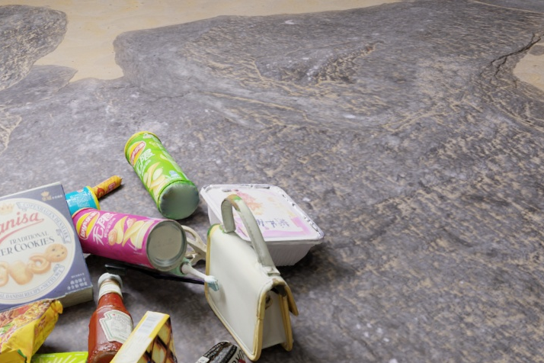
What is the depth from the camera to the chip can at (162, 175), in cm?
119.1
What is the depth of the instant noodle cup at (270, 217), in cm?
101.9
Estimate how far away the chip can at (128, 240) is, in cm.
99.6
